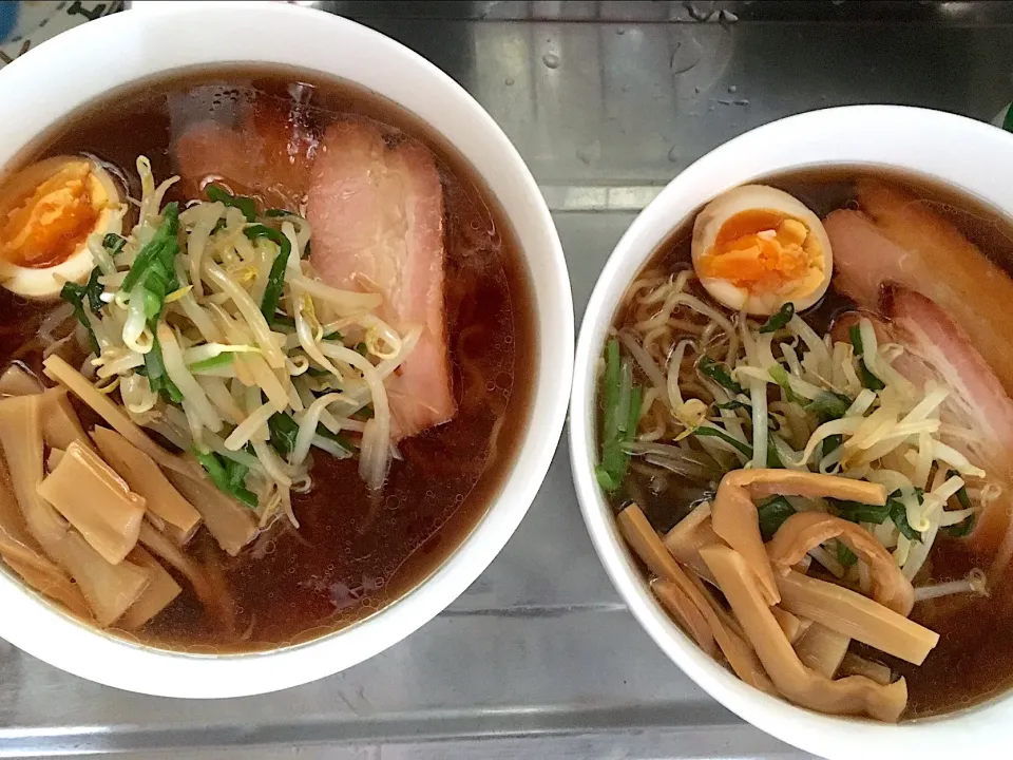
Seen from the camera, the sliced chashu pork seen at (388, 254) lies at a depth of 0.41 metres.
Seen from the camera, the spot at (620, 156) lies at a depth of 0.49 metres.
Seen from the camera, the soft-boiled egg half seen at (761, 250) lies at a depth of 0.42 metres.
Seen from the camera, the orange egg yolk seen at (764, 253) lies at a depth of 0.42 metres.
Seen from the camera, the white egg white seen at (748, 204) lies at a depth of 0.42 metres.
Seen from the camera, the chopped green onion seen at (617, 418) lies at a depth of 0.41 metres.
